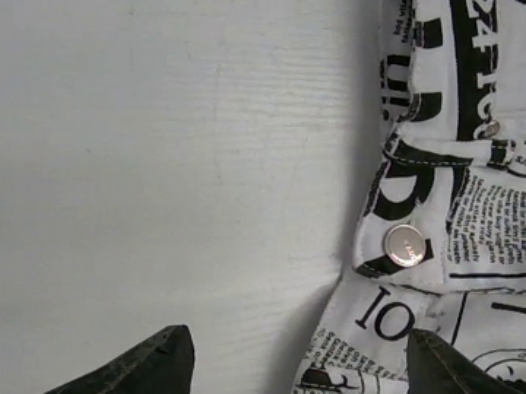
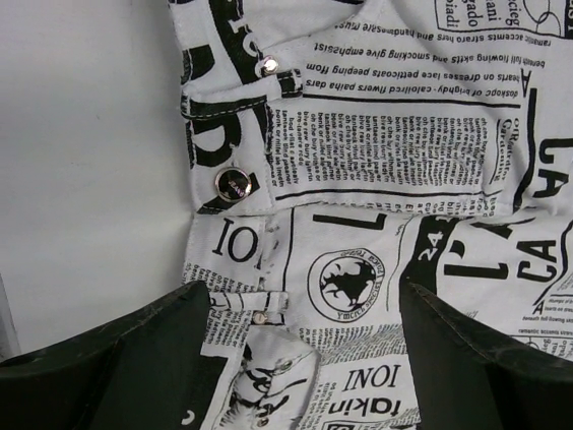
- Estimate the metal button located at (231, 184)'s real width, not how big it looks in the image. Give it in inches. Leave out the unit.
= 0.7
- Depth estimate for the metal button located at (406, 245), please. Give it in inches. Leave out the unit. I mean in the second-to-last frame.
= 9.3
